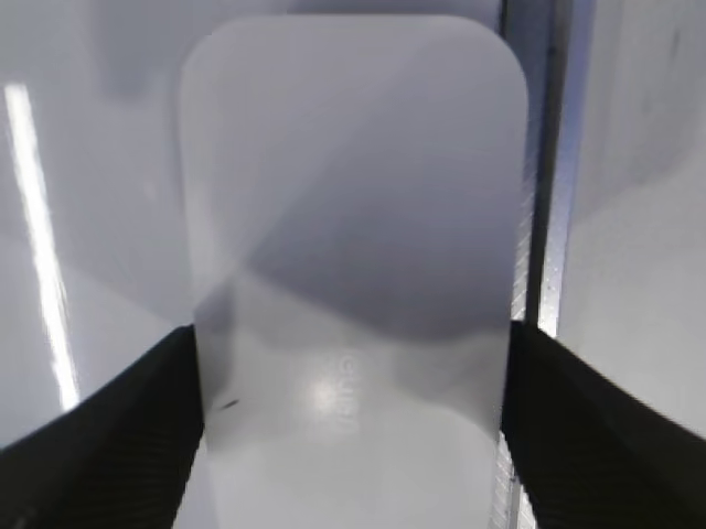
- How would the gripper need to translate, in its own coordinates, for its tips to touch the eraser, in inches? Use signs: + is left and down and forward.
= [0.0, -1.3, -0.4]
